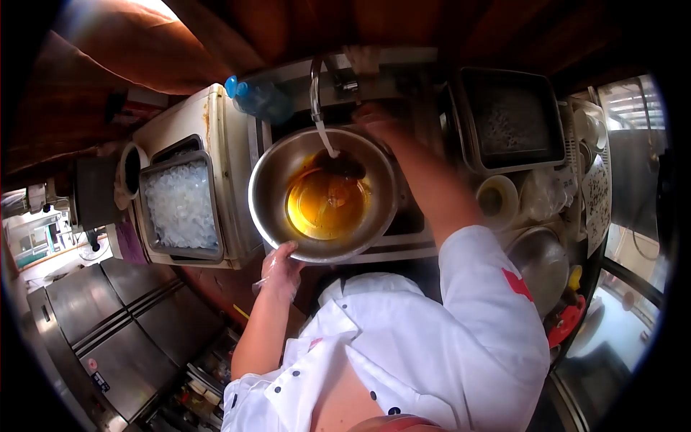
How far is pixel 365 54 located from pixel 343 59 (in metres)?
0.061

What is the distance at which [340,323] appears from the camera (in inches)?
14.44

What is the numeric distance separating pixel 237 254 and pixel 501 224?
0.809 metres

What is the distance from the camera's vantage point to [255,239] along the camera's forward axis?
2.363ft

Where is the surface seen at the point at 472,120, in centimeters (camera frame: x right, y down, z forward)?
(32.0, -20.3, 42.9)

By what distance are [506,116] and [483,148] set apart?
0.142 metres

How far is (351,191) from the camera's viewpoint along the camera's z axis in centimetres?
68.8

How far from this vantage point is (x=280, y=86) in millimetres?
552

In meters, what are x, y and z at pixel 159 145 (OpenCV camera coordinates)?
(-0.614, -0.209, 0.552)

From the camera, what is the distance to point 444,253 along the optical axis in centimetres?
28.9

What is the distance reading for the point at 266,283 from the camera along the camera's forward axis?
0.420 metres

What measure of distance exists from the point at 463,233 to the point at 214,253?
59.2cm

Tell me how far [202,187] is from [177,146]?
201 mm

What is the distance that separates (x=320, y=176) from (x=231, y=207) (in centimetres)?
30.0

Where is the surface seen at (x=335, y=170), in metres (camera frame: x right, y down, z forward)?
(-0.009, -0.114, 0.711)

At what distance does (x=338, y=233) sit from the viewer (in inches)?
25.27

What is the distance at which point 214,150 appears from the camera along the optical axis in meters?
0.567

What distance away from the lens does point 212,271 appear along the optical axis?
1.747 meters
